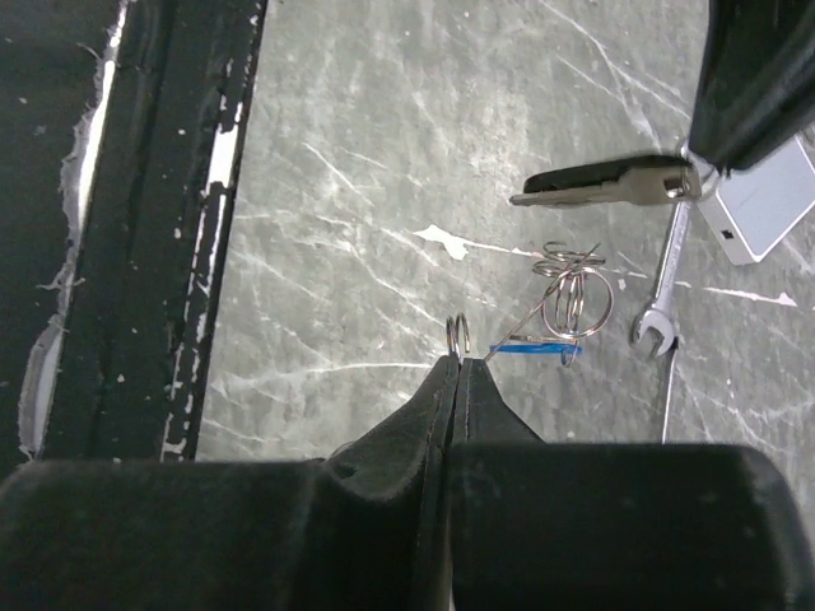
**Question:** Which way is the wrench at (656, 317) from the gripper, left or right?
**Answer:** right

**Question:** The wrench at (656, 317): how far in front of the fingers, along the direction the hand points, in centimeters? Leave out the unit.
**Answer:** 16.6

